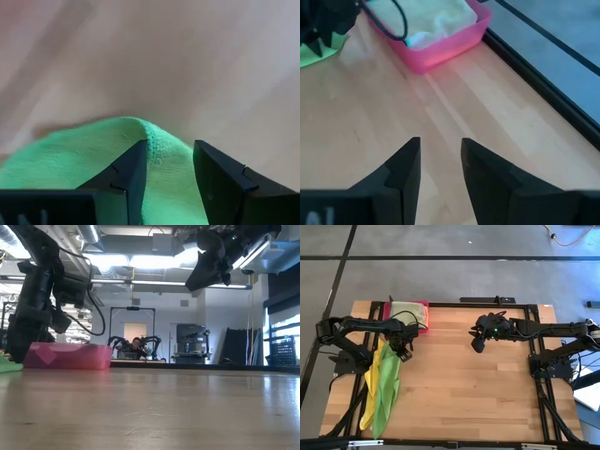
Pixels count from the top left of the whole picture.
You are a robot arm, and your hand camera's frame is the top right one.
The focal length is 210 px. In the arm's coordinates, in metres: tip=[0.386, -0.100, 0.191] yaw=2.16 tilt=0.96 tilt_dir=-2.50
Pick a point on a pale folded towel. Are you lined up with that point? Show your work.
Pale folded towel: pixel (438, 18)
Going straight down, the gripper lands at: (441, 211)
Offset right in the picture ~ 0.007 m
Offset up in the picture ~ 0.336 m
Picture right, in the arm's axes = (cos(yaw), sin(yaw)) = (cos(2.16), sin(2.16)) = (-0.556, 0.831)
Picture up, in the arm's axes = (-sin(yaw), cos(yaw)) = (-0.831, -0.556)
Move = offset right * picture right + offset up * picture up = 0.007 * (-0.556, 0.831) + 0.336 * (-0.831, -0.556) = (-0.283, -0.181) m
Goal = tip + move = (0.386, -0.100) + (-0.283, -0.181) = (0.103, -0.281) m
Length of the move = sqrt((-0.283)**2 + (-0.181)**2) = 0.336 m
Lined up (within 0.02 m)? 0.336 >= 0.02, so no
